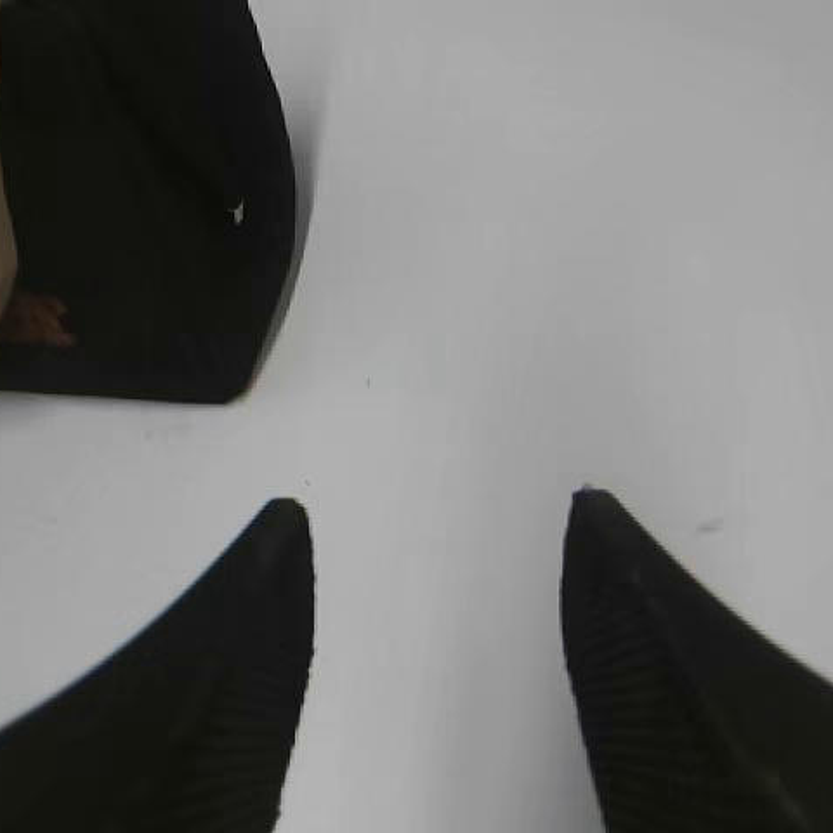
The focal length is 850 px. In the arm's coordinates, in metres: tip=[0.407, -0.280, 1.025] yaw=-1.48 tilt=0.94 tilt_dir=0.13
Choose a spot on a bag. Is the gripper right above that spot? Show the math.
Bag: pixel (92, 177)
Where the gripper would land: (464, 755)
Offset right in the picture ~ -0.127 m
Offset up in the picture ~ 0.179 m
Picture right, in the arm's axes = (cos(yaw), sin(yaw)) = (cos(-1.48), sin(-1.48)) = (0.091, -0.996)
Picture up, in the arm's axes = (-sin(yaw), cos(yaw)) = (0.996, 0.091)
Move = offset right * picture right + offset up * picture up = -0.127 * (0.091, -0.996) + 0.179 * (0.996, 0.091) = (0.167, 0.143) m
Goal = tip + move = (0.407, -0.280) + (0.167, 0.143) = (0.574, -0.137) m
Distance to move = sqrt(0.167**2 + 0.143**2) = 0.220 m
Lined up (within 0.02 m)? 0.220 >= 0.02, so no
